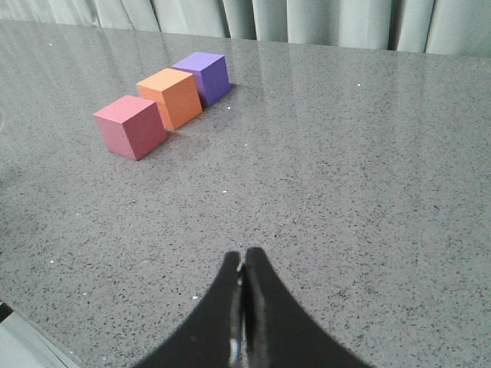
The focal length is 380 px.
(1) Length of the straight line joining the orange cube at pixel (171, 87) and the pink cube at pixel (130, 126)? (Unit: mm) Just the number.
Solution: 87
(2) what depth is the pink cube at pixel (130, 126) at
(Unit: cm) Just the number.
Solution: 47.6
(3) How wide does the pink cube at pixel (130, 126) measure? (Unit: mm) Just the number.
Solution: 83
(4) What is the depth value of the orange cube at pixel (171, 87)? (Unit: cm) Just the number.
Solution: 52.3
